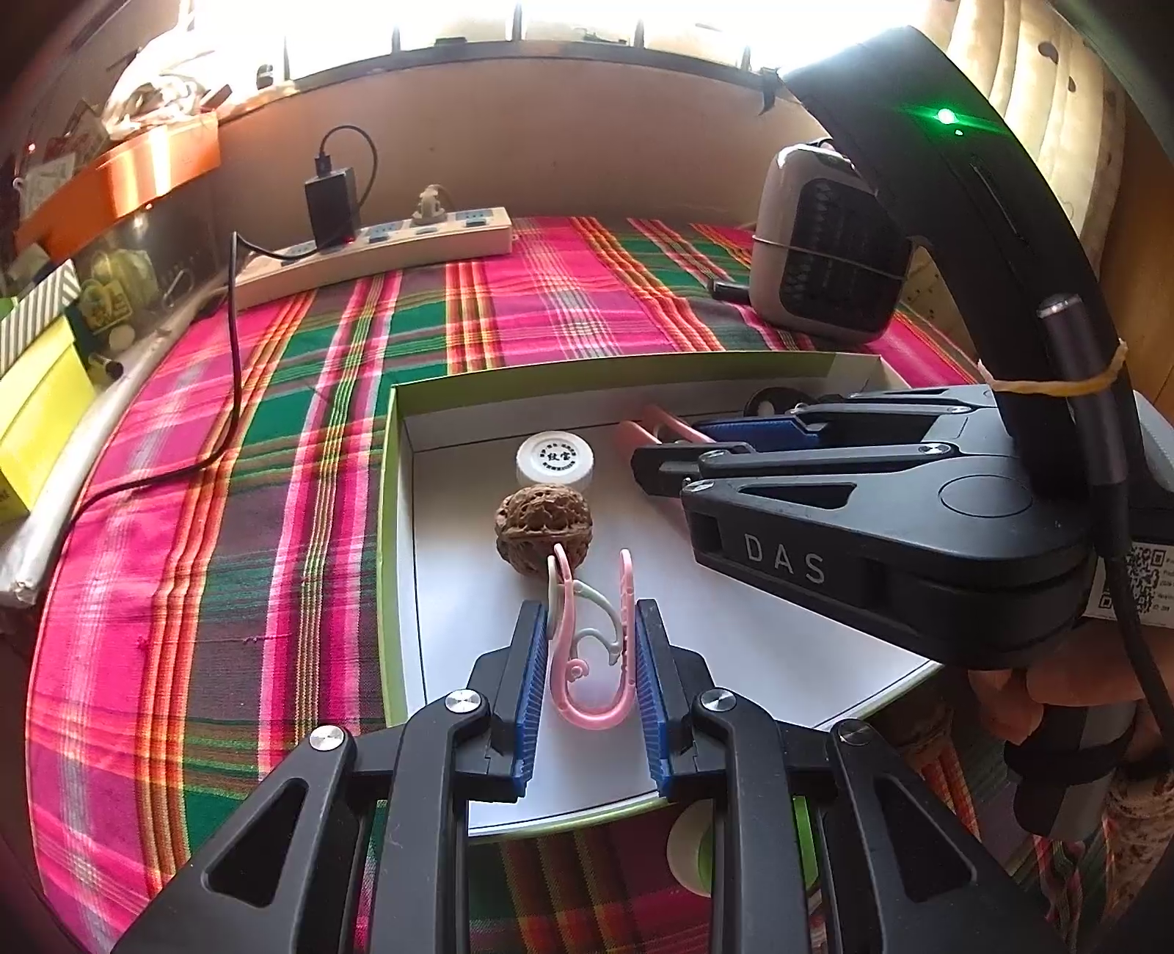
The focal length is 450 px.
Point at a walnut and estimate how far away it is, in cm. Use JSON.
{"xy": [536, 518], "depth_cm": 13.0}
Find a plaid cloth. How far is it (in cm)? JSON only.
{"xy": [210, 621], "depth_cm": 12.2}
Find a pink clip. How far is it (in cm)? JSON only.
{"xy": [564, 588], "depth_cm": 11.9}
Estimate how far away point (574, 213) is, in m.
0.464
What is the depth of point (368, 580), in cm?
14.1
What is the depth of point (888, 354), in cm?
28.4
